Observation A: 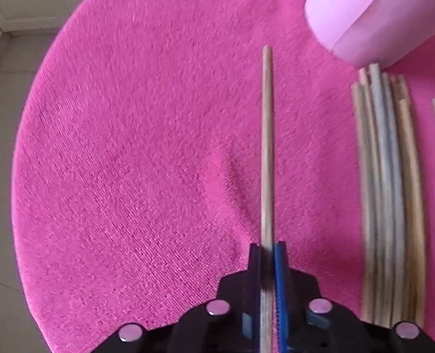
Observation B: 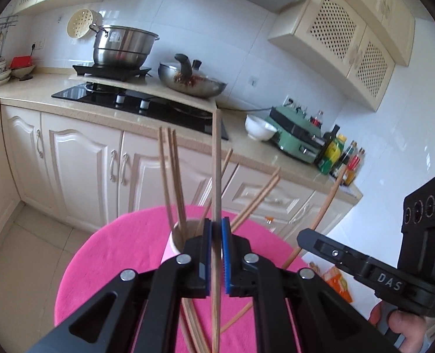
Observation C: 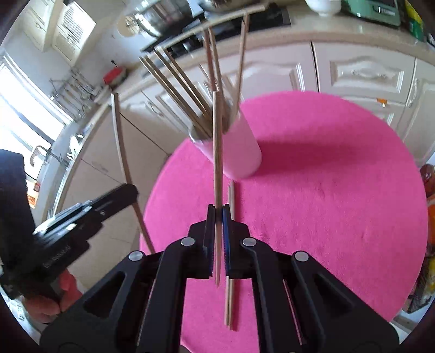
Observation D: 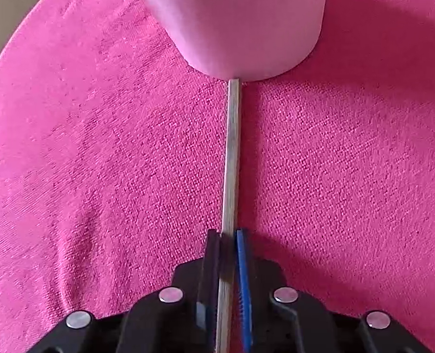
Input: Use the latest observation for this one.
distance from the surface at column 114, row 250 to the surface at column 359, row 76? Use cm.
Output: 14.5
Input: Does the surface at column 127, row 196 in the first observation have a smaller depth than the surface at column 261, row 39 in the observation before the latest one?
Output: Yes.
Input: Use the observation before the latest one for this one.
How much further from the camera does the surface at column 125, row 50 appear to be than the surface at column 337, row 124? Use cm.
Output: 82.5
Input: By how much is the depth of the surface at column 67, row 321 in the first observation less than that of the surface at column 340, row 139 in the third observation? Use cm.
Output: 10.9
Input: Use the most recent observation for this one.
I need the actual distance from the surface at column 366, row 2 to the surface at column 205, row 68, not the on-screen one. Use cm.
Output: 9.9
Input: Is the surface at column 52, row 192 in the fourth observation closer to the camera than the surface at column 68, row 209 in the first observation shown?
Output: No.
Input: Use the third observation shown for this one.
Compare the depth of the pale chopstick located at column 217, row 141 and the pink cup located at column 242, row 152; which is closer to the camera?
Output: pale chopstick
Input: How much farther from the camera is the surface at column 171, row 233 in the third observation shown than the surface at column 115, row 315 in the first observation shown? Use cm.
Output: 17.5
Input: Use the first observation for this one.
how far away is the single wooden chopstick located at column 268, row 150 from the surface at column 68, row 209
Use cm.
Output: 10.3
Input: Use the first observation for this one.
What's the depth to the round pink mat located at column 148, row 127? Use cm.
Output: 13.3
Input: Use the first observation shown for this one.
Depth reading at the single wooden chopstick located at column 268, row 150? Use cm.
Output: 13.1
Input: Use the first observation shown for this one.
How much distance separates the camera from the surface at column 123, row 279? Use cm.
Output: 12.4
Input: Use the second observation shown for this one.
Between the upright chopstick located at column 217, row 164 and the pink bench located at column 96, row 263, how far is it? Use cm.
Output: 27.2
